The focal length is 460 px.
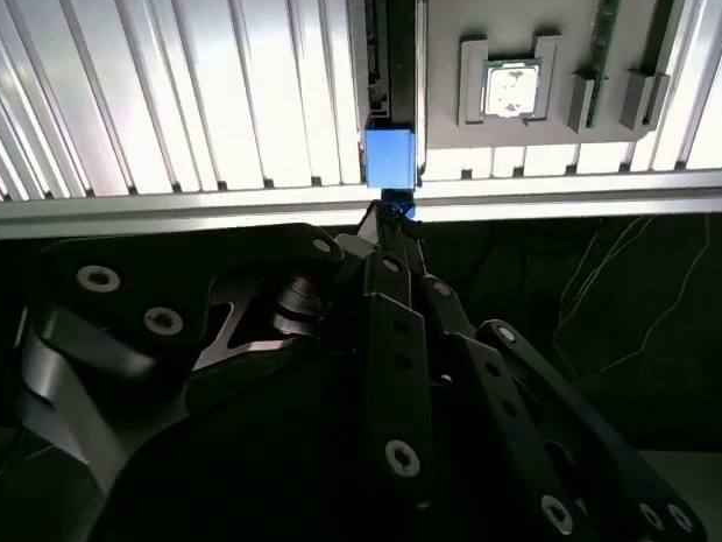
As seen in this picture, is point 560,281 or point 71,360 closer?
point 71,360

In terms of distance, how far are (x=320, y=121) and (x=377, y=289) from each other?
268 millimetres

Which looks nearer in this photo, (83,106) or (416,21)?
(416,21)

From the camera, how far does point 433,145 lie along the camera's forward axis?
0.343 meters

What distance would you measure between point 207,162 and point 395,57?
0.767ft

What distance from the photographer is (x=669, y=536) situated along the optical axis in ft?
0.263

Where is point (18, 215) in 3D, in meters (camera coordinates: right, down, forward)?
(-0.308, -0.050, 0.405)

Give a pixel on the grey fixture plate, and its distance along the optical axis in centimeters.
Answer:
(503,134), 33.3 centimeters

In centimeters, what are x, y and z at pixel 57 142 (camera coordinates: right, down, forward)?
(-24.5, -10.4, 36.6)

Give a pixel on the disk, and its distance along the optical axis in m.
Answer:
(391, 157), 0.195 m

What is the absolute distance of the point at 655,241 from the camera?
1287 millimetres

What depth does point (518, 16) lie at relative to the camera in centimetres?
29.2

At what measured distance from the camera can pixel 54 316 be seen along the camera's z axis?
0.216ft

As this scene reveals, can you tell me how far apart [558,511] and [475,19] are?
0.302 m

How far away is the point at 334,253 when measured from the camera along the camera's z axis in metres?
0.114

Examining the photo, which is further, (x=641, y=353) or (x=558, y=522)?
(x=641, y=353)

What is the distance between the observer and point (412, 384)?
8.0 cm

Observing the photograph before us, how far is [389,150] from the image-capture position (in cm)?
19.4

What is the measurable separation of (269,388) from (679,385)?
190.0 cm

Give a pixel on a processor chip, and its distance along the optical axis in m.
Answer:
(512, 88), 0.305 m
